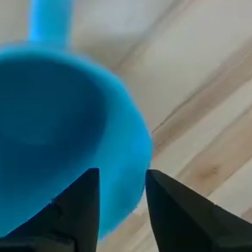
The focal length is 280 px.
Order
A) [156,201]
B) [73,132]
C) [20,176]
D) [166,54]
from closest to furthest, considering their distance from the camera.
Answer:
[156,201] < [20,176] < [73,132] < [166,54]

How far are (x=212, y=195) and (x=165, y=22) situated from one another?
0.154m

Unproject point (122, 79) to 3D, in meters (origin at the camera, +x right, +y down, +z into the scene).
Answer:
(-0.003, -0.033, 0.200)

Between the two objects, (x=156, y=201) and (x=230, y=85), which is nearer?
(x=156, y=201)

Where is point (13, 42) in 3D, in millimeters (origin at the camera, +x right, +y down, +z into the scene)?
(-72, -53, 171)

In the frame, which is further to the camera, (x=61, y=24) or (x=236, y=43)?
(x=236, y=43)

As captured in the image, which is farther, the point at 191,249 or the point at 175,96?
the point at 175,96

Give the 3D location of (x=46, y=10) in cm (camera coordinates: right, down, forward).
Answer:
(-5.0, -7.3, 17.1)

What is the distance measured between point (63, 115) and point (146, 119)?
7.2 cm

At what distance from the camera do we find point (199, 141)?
23.5 cm

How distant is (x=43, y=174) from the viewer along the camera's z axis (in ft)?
0.488

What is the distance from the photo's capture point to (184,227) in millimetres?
71

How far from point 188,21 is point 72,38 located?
0.274 ft

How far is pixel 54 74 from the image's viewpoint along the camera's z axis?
0.157m

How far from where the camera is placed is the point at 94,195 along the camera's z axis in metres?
0.083

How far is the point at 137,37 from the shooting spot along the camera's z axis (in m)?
0.195

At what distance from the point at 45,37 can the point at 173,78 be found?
9.6 centimetres

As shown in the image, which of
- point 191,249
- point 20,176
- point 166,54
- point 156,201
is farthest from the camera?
point 166,54

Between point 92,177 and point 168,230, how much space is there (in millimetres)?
30

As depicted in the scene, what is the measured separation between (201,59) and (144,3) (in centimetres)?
5.9

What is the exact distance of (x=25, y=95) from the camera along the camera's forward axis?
0.158m

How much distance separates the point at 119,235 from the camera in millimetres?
238

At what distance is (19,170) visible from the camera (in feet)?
0.474
